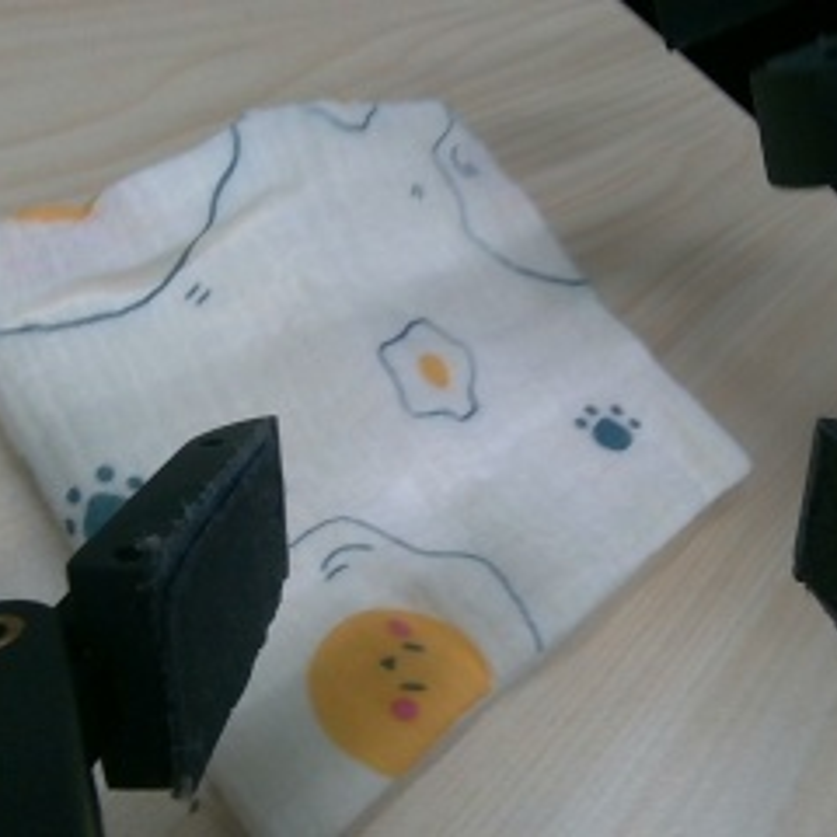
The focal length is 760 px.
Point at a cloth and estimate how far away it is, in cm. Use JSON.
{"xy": [315, 277], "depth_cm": 18.2}
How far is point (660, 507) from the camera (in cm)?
18.8
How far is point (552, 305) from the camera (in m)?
0.212
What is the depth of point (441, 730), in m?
0.145
